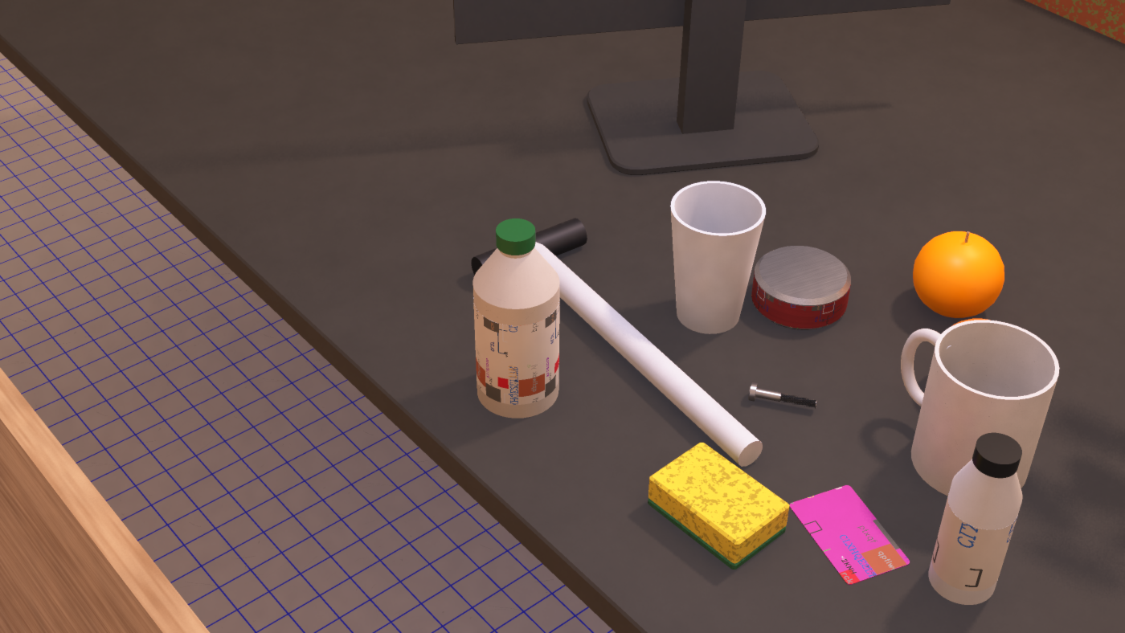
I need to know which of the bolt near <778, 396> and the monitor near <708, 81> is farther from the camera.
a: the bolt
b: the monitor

b

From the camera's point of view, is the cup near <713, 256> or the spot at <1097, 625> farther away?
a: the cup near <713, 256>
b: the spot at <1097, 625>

a

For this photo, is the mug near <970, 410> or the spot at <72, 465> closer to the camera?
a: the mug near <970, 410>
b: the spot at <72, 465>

b

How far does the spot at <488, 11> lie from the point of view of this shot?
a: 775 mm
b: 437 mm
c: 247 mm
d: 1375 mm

d

